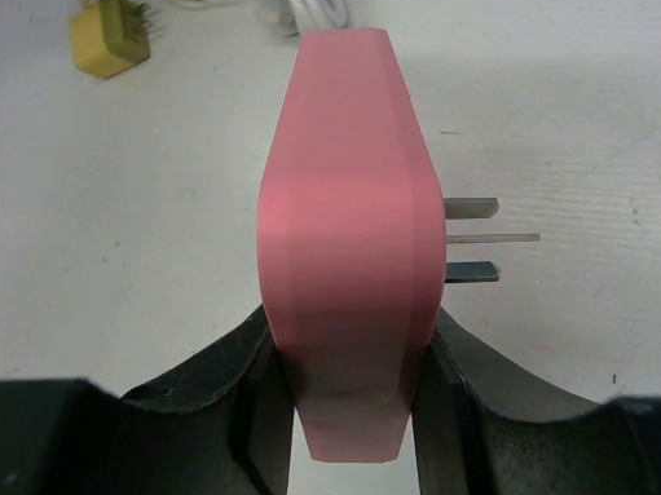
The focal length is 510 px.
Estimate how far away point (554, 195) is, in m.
0.24
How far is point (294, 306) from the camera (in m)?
0.08
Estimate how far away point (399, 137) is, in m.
0.10
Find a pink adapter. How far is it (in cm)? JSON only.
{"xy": [347, 204], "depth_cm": 8.0}
